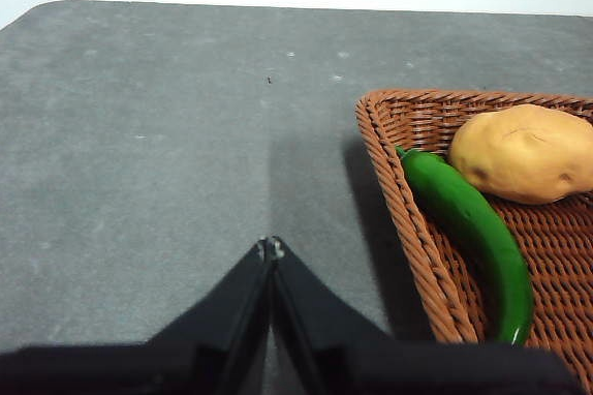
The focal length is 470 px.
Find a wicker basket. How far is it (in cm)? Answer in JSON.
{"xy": [422, 119], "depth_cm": 36.1}
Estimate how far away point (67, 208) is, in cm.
32.3
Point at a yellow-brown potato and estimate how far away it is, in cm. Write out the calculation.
Location: (525, 153)
Opposite edges: (520, 105), (520, 202)
Span in pixels = 202 - 105 = 97 px
Actual span ≈ 6.4 cm
Depth = focal length · actual span / span in pixels = 470 · 6.4 / 97 = 31.0 cm
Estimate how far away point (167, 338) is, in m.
0.080
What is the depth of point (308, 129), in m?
0.429
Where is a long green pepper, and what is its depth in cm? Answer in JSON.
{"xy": [461, 210], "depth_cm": 27.9}
